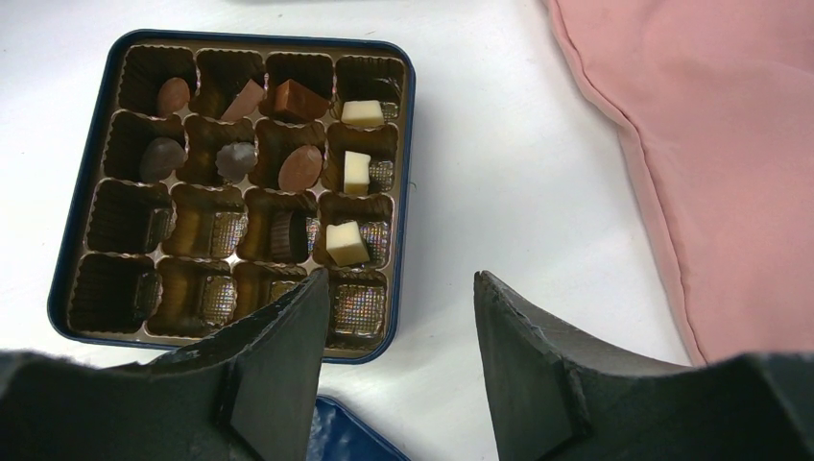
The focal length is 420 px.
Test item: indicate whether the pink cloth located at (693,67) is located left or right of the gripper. Right
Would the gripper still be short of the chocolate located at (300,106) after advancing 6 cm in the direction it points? Yes
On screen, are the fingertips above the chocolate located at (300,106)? No
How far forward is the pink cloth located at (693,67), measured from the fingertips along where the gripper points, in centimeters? About 17.6 cm
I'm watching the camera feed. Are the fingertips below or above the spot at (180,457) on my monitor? Above
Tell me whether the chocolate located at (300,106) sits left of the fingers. Yes
